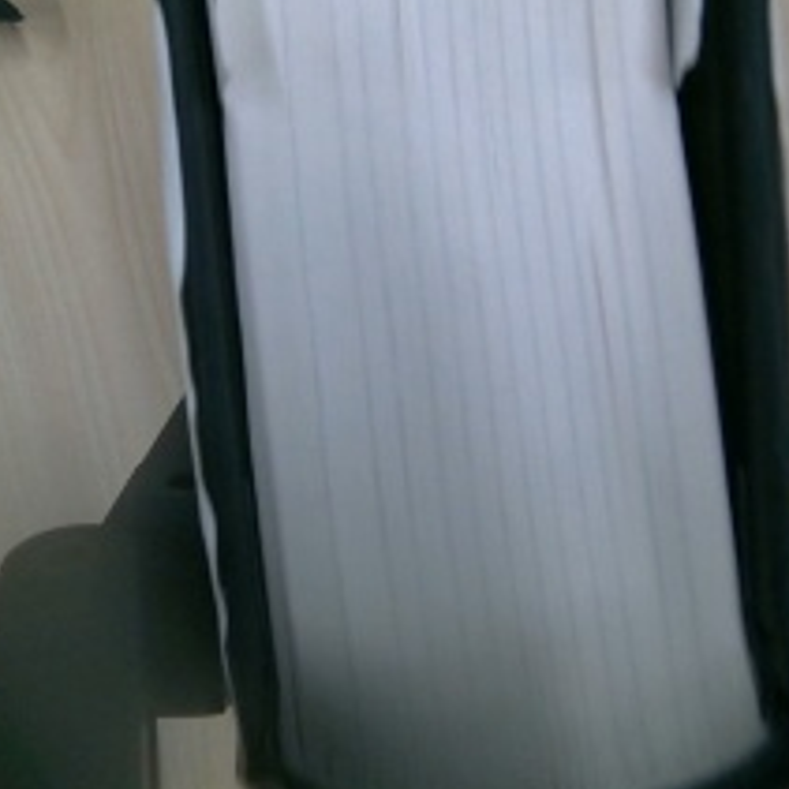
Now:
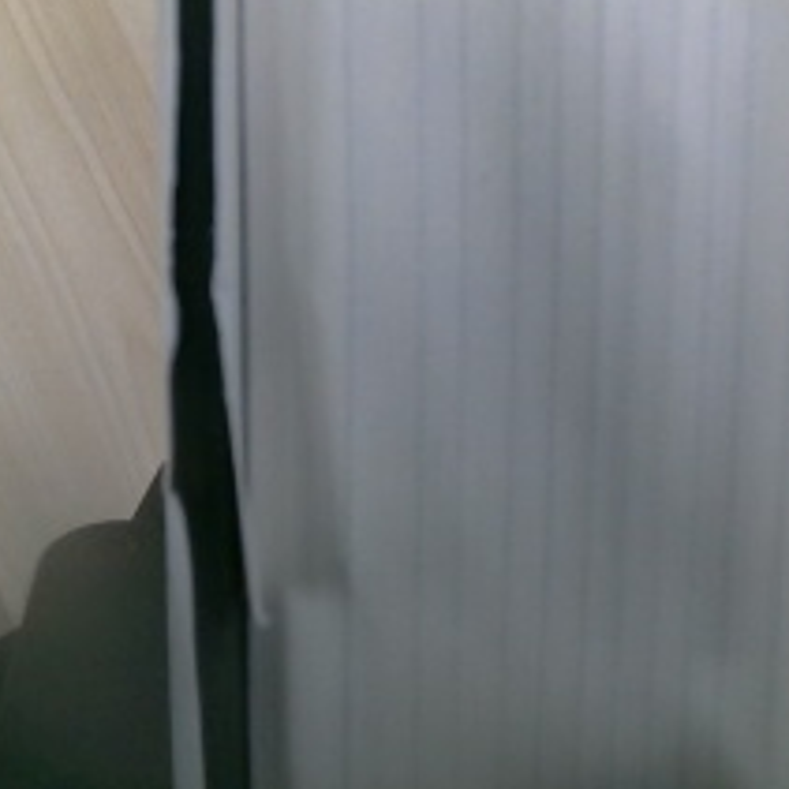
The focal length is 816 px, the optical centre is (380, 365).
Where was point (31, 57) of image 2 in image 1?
[134, 301]
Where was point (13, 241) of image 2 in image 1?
[86, 458]
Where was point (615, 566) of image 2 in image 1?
out of view
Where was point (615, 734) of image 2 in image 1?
out of view
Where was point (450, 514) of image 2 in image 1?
out of view
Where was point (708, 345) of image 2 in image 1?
out of view
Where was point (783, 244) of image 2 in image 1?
out of view
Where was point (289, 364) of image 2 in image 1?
out of view
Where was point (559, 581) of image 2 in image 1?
out of view
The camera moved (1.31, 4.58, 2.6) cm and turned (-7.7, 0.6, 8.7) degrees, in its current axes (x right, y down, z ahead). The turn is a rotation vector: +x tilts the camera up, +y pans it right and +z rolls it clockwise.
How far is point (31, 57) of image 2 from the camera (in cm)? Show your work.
Same point in image 1: (134, 301)
Lens distortion: small
Without the rotation = (134, 301) rotated by (7.7, -0.6, -8.7) degrees = (105, 229)
Shift in y = 229 - 57 = 172 px
Pixels from centre = 229 - 365 = -136 px
Depth = (focal length * move down - pixels from centre * move ahead) / shift = (816 * 4.58 - (-136) * 2.6) / 172 = (3737.28 - (-353.6)) / 172 = 4090.88 / 172 = 23.8 cm
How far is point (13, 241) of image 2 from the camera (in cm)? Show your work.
Same point in image 1: (86, 458)
Lens distortion: small
Without the rotation = (86, 458) rotated by (7.7, -0.6, -8.7) degrees = (88, 392)
Shift in y = 392 - 241 = 151 px
Pixels from centre = 392 - 365 = 27 px
Depth = (focal length * move down - pixels from centre * move ahead) / shift = (816 * 4.58 - 27 * 2.6) / 151 = (3737.28 - 70.2) / 151 = 3667.08 / 151 = 24.3 cm
